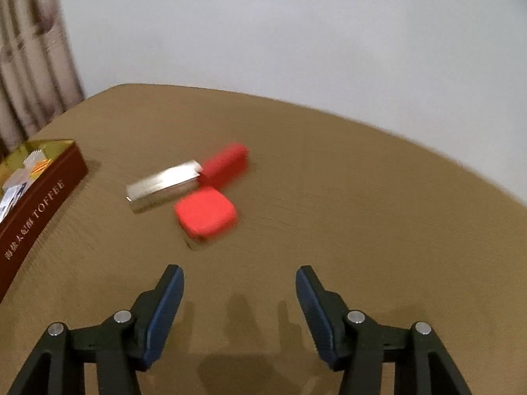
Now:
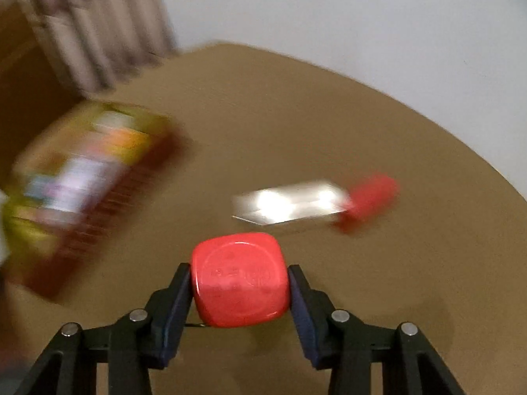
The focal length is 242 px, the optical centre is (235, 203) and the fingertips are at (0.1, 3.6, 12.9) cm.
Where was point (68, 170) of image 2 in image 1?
[0, 199]
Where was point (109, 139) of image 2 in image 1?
[29, 168]
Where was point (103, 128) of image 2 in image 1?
[24, 163]
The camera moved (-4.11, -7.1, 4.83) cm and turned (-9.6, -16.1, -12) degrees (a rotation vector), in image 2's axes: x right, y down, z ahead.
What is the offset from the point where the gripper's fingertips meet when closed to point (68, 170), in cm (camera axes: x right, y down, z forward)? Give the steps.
In image 1: (0, 199)
Lens distortion: too large to triangulate
Estimated depth ≈ 23.6 cm
Right of the camera ≈ -19.9 cm
Down from the camera ≈ -4.0 cm
From the fingertips = (right, down, depth) − fingertips = (-19.9, -4.0, 23.6) − (0.1, 3.6, 12.9) = (-20.0, -7.6, 10.7) cm
Between the fingers? no
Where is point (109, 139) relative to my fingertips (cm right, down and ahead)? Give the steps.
In image 1: (29, 168)
Lens distortion: too large to triangulate
Estimated depth ≈ 25.1 cm
Right of the camera ≈ -14.9 cm
Down from the camera ≈ -7.6 cm
From the fingertips = (right, down, depth) − fingertips = (-14.9, -7.6, 25.1) − (0.1, 3.6, 12.9) = (-15.0, -11.2, 12.2) cm
Between the fingers? no
